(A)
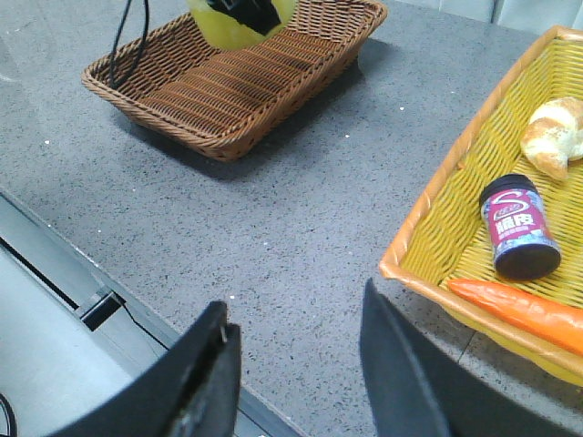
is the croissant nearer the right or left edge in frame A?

Right

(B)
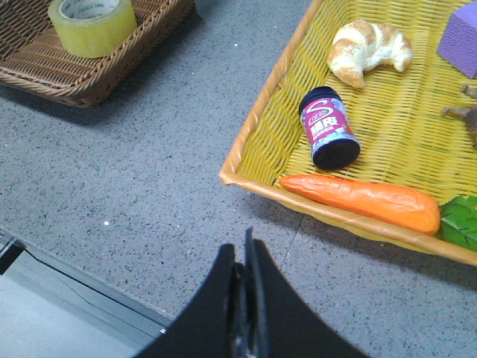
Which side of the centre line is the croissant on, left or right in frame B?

Right

